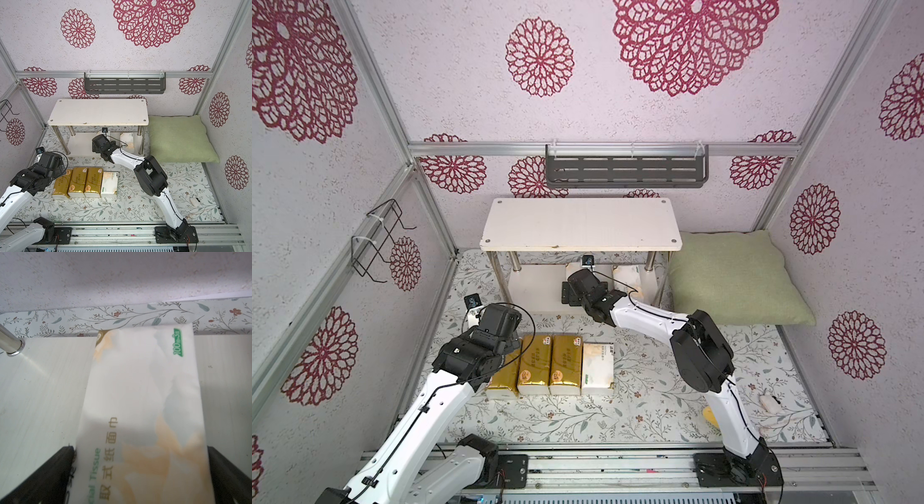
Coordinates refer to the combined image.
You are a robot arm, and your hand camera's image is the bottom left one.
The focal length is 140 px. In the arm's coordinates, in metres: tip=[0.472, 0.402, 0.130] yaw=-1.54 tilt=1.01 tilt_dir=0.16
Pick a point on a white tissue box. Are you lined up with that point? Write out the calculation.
White tissue box: at (140, 393)
Spot straight below the gripper: (147, 458)
Offset right in the picture ≈ 0.004 m
Offset up in the picture ≈ 0.037 m
Picture right, in the arm's axes = (cos(yaw), sin(yaw)) = (cos(-1.54), sin(-1.54)) = (0.031, -1.000)
Picture up, in the arm's axes = (-sin(yaw), cos(yaw)) = (1.000, 0.031)
Move = offset right * picture right + offset up * picture up = 0.004 * (0.031, -1.000) + 0.037 * (1.000, 0.031) = (0.037, -0.003) m
Target = tip + move = (0.472, 0.402) + (0.037, -0.003) = (0.509, 0.399) m
Distance to move = sqrt(0.037^2 + (-0.003)^2) = 0.037 m
Lined up (within 0.02 m)? 0.037 >= 0.02, so no
